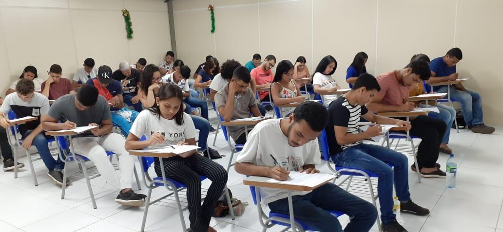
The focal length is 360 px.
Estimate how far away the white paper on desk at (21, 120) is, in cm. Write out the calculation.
Edges: (10, 122), (37, 117)
True size: about 29.8 cm
Size in the image = sqrt((37 - 10)^2 + (122 - 117)^2) = 27 px
Depth = focal length * true size / size in the image = 360 * 29.8 / 27 = 397.3 cm
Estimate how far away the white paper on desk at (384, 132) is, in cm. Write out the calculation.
Edges: (362, 126), (396, 127)
True size: about 26.9 cm
Size in the image = sqrt((396 - 362)^2 + (127 - 126)^2) = 34 px
Depth = focal length * true size / size in the image = 360 * 26.9 / 34 = 284.8 cm
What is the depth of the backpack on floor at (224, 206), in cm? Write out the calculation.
Edges: (231, 192), (213, 216)
True size: about 25.8 cm
Size in the image = sqrt((231 - 213)^2 + (216 - 192)^2) = 30 px
Depth = focal length * true size / size in the image = 360 * 25.8 / 30 = 309.6 cm
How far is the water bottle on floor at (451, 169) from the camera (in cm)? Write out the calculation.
Edges: (452, 153), (450, 188)
True size: about 32.6 cm
Size in the image = sqrt((452 - 450)^2 + (188 - 153)^2) = 35 px
Depth = focal length * true size / size in the image = 360 * 32.6 / 35 = 335.3 cm
